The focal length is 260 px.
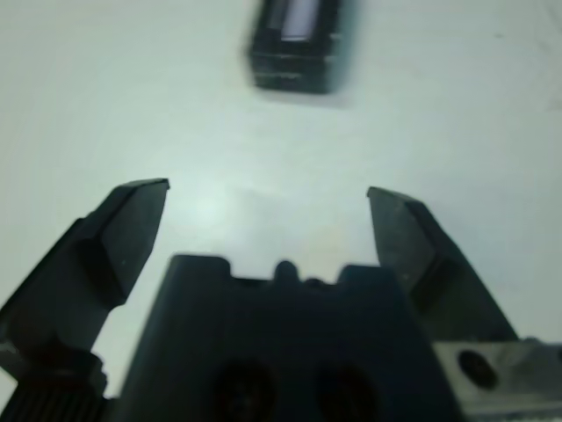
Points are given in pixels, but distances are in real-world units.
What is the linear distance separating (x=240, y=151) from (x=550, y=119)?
7.36 inches

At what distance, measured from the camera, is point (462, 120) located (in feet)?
0.508

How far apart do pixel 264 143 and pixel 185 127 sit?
62 millimetres

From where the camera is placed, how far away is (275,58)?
16.1cm

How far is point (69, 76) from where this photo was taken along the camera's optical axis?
0.225m

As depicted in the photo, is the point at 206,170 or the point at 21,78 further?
the point at 21,78

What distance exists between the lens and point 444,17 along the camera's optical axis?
183mm

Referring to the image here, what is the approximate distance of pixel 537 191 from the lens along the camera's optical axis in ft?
0.439

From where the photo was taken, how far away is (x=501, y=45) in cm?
16.7

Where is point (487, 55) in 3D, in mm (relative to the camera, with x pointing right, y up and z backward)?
(146, 104, -167)

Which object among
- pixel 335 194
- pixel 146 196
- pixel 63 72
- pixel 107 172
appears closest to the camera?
pixel 146 196

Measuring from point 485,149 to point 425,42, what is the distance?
0.089 meters

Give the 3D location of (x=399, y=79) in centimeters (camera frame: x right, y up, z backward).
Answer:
(8.7, 8.8, -17.1)

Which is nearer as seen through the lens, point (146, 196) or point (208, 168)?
point (146, 196)

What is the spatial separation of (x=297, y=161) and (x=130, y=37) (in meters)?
0.203

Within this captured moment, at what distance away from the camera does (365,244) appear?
14.0 cm

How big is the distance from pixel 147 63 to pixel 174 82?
37mm

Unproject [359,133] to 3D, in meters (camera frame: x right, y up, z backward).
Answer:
(0.058, 0.050, -0.163)

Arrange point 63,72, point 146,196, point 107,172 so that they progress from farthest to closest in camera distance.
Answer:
point 63,72, point 107,172, point 146,196

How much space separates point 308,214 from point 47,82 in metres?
0.261

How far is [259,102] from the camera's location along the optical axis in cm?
18.4

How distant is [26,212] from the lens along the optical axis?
18.7 cm
